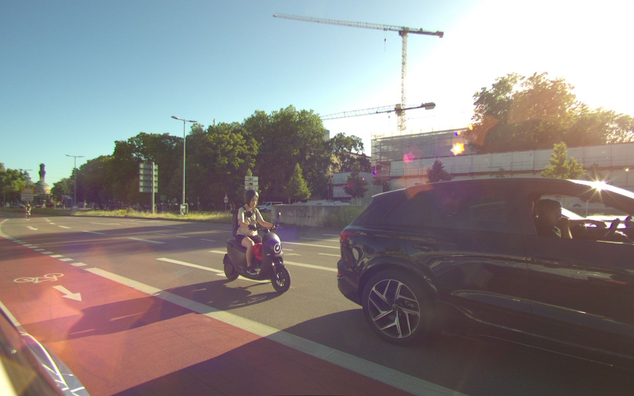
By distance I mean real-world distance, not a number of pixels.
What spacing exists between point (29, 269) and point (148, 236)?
7.40 meters

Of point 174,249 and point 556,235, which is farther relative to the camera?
point 174,249

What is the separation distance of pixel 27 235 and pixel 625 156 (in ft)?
174

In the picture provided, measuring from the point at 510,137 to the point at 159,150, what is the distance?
69.5m

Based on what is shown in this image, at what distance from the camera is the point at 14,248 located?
37.1 feet

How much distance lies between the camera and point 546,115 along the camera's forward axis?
4706cm

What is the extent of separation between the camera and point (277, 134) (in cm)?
7977

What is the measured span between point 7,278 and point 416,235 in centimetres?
799

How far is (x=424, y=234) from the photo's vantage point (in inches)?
122

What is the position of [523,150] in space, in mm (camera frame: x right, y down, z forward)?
(27401, -5856, 42750)

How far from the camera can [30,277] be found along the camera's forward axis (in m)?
6.73

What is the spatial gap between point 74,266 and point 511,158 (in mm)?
48373

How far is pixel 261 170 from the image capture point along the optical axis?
77.0m

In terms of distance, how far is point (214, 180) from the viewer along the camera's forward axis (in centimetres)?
6666

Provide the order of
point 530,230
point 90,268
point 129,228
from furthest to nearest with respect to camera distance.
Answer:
point 129,228, point 90,268, point 530,230

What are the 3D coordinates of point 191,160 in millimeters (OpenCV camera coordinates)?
(-23124, -6828, 63312)

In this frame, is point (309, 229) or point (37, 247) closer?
point (37, 247)

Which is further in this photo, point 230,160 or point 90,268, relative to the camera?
point 230,160

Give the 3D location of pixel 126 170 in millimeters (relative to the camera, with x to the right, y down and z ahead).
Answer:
(-44628, -6071, 79223)

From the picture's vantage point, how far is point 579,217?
329 cm

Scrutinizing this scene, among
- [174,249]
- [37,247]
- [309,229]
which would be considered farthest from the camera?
[309,229]

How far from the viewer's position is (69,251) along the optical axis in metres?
10.2

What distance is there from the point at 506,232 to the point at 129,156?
296 feet
